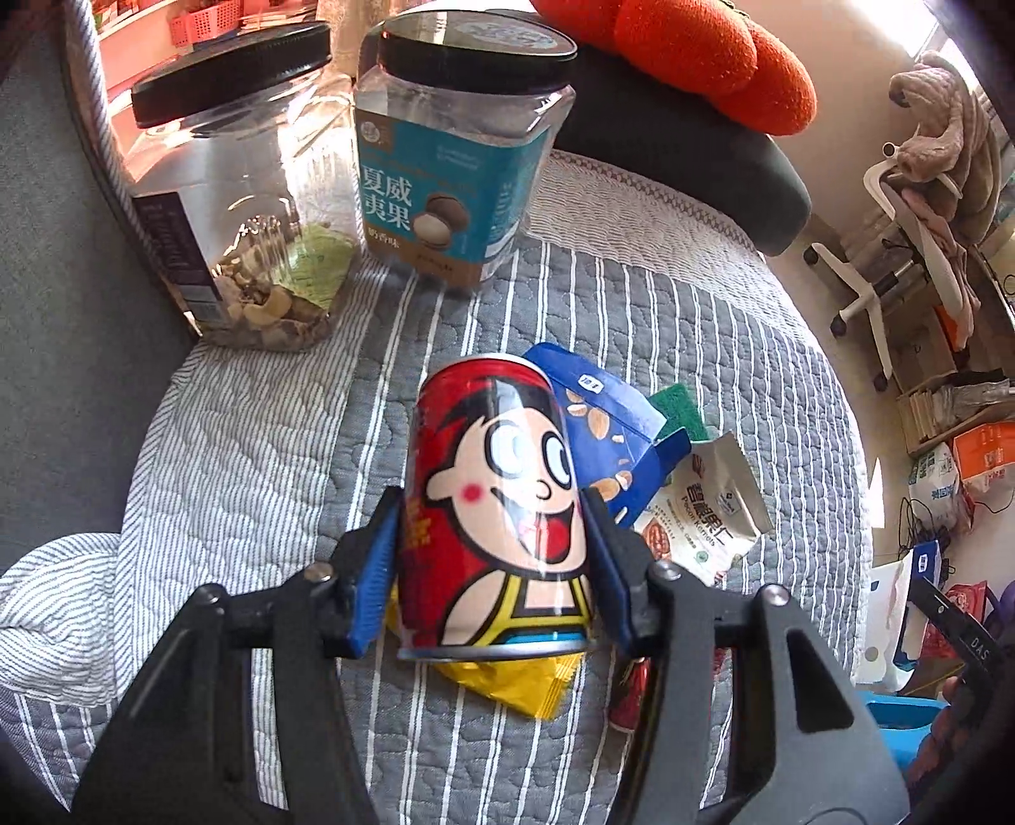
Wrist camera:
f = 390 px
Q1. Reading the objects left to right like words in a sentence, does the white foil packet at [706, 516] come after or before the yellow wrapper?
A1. after

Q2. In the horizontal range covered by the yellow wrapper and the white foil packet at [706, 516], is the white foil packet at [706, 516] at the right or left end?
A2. right

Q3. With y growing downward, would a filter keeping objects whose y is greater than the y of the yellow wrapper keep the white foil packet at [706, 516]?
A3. no

